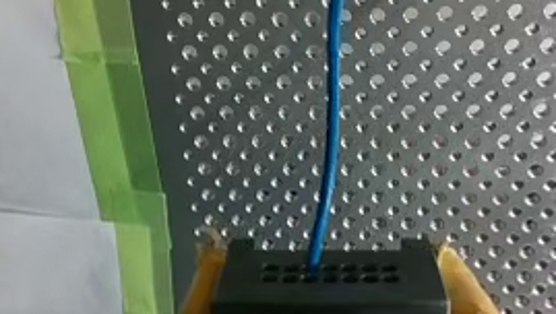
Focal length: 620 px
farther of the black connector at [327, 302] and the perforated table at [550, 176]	The perforated table
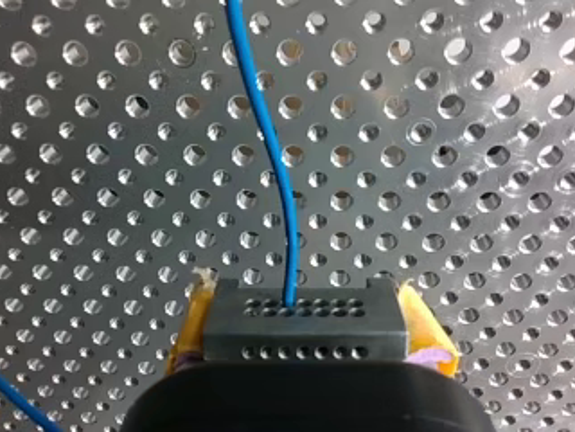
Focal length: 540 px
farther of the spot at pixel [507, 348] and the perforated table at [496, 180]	The spot at pixel [507, 348]
